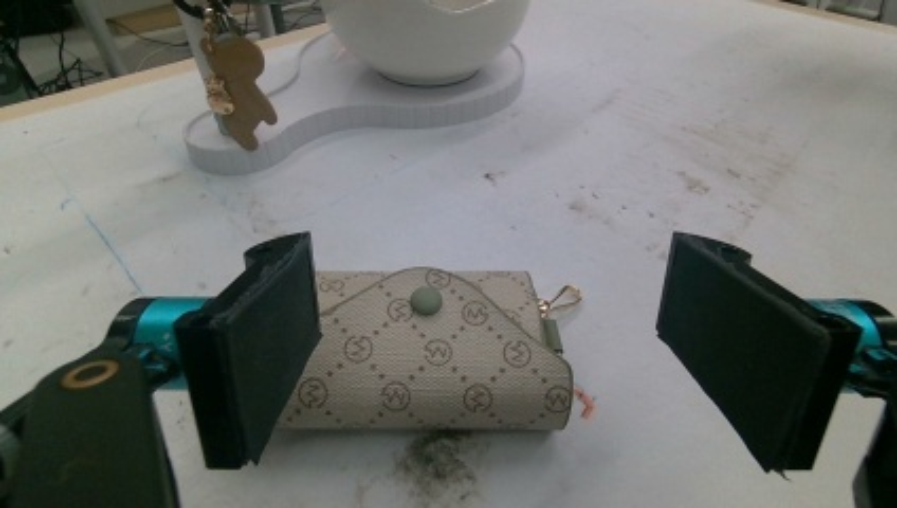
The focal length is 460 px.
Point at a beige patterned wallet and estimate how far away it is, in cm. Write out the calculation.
Position in the image: (436, 354)
Edge pixels: (426, 426), (427, 269)
Span in the image = sqrt((427 - 426)^2 + (426 - 269)^2) = 157 px
Actual span ≈ 5.1 cm
Distance = focal length * actual span / span in the image = 460 * 5.1 / 157 = 14.9 cm
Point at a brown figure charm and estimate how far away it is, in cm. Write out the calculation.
Position in the image: (238, 100)
Edge pixels: (226, 36), (251, 148)
Span in the image = sqrt((251 - 226)^2 + (148 - 36)^2) = 115 px
Actual span ≈ 5.5 cm
Distance = focal length * actual span / span in the image = 460 * 5.5 / 115 = 22.0 cm
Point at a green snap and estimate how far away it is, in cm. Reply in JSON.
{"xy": [424, 297], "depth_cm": 15.2}
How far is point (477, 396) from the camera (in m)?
0.138
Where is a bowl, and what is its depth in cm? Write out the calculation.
Position in the image: (424, 41)
Edge pixels: (343, 43), (508, 43)
Span in the image = 508 - 343 = 165 px
Actual span ≈ 10.5 cm
Distance = focal length * actual span / span in the image = 460 * 10.5 / 165 = 29.3 cm
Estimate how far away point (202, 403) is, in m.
0.069
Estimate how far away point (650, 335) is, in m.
0.186
